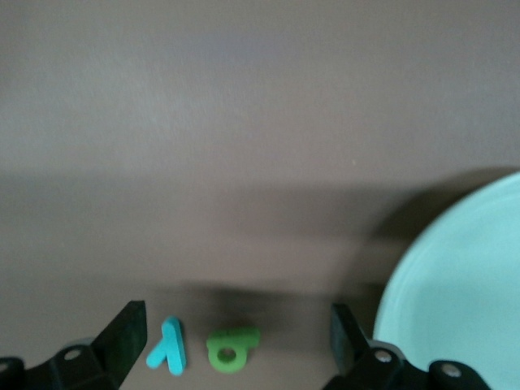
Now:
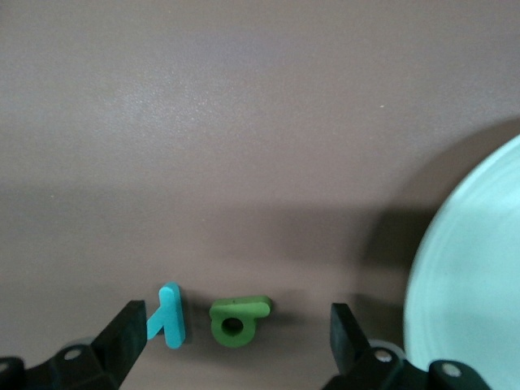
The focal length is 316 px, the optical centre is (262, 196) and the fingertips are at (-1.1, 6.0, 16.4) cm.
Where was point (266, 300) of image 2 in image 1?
[257, 330]
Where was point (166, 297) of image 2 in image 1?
[167, 332]
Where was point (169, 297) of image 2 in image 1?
[170, 332]
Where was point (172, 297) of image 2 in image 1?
[173, 332]
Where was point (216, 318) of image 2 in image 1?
[212, 348]
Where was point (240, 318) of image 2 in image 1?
[233, 348]
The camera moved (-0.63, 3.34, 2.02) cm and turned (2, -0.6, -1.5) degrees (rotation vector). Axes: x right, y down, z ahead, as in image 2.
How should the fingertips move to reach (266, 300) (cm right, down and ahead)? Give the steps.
Same point in image 1: (257, 330)
Lens distortion: small
Without the rotation = (257, 330) rotated by (-2, 0.6, 1.5) degrees = (257, 343)
Disparity in y = 343 − 300 = 43 px
Pixels from centre = 343 − 196 = 147 px
Depth = (focal length × move down − pixels from centre × move ahead) ÷ disparity = (316 × 3.34 − 147 × 2.02) ÷ 43 = (1055.44 − 296.94) ÷ 43 = 758.5 ÷ 43 = 17.6 cm
Right of the camera = (x − centre x) × depth ÷ focal length = (266 − 262) × 17.6 ÷ 316 = 0.2 cm
Down from the camera = (y − centre y) × depth ÷ focal length = (300 − 196) × 17.6 ÷ 316 = 5.8 cm
Offset = (right, down, depth) − fingertips = (0.2, 5.8, 17.6) − (-1.1, 6.0, 16.4) = (1.3, -0.2, 1.2) cm
Would closing now pinch that exact spot? maybe
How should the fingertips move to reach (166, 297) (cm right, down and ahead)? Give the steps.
Same point in image 1: (167, 332)
Lens distortion: small
Without the rotation = (167, 332) rotated by (-2, 0.6, 1.5) degrees = (165, 342)
Disparity in y = 342 − 297 = 45 px
Pixels from centre = 342 − 196 = 146 px
Depth = (focal length × move down − pixels from centre × move ahead) ÷ disparity = (316 × 3.34 − 146 × 2.02) ÷ 45 = (1055.44 − 294.92) ÷ 45 = 760.52 ÷ 45 = 16.9 cm
Right of the camera = (x − centre x) × depth ÷ focal length = (166 − 262) × 16.9 ÷ 316 = -5.1 cm
Down from the camera = (y − centre y) × depth ÷ focal length = (297 − 196) × 16.9 ÷ 316 = 5.4 cm
Offset = (right, down, depth) − fingertips = (-5.1, 5.4, 16.9) − (-1.1, 6.0, 16.4) = (-4.0, -0.6, 0.5) cm
Would closing now pinch that exact spot? maybe
